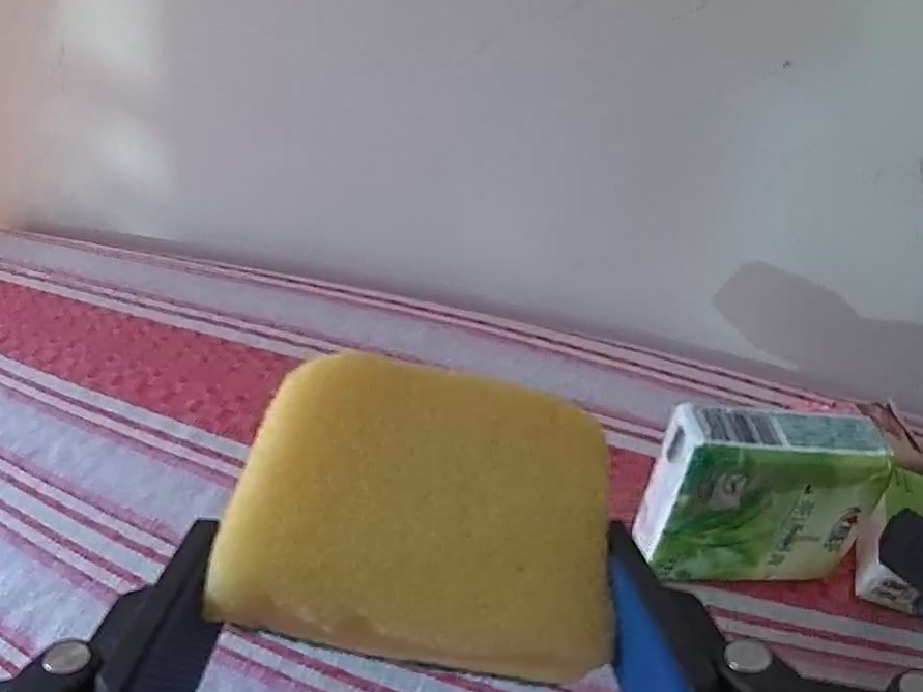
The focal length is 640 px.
Query: Before I pick it up, is the yellow sponge at (415,512) wider than 1.3 inches?
Result: yes
